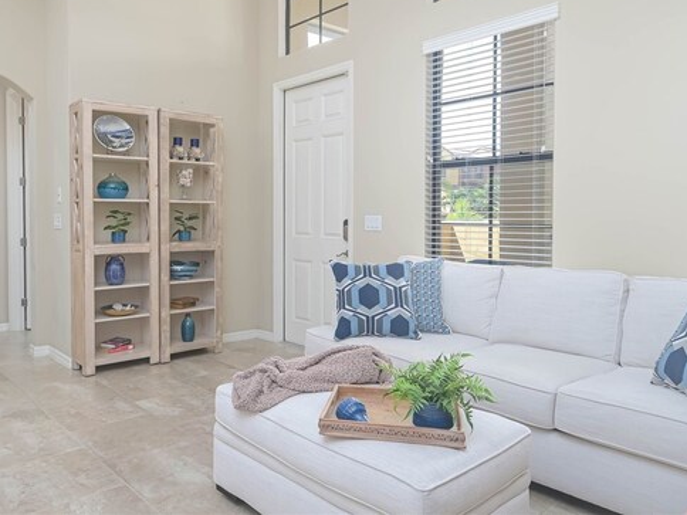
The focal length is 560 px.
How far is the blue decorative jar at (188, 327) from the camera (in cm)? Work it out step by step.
Edge pixels: (188, 312), (188, 342)
Real size: about 24.4 cm
Size in the image = 342 - 312 = 30 px
Depth = focal length * real size / size in the image = 560 * 24.4 / 30 = 455.5 cm
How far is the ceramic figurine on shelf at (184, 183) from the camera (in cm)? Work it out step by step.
Edge pixels: (185, 167), (185, 199)
Real size: about 26.4 cm
Size in the image = 199 - 167 = 32 px
Depth = focal length * real size / size in the image = 560 * 26.4 / 32 = 462.0 cm
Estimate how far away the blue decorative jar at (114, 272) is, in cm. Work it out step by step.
Edge pixels: (114, 255), (114, 285)
Real size: about 23.1 cm
Size in the image = 285 - 255 = 30 px
Depth = focal length * real size / size in the image = 560 * 23.1 / 30 = 431.2 cm
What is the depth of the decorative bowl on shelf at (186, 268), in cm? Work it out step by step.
Edge pixels: (169, 269), (199, 270)
Real size: about 24.7 cm
Size in the image = sqrt((199 - 169)^2 + (270 - 269)^2) = 30 px
Depth = focal length * real size / size in the image = 560 * 24.7 / 30 = 461.1 cm
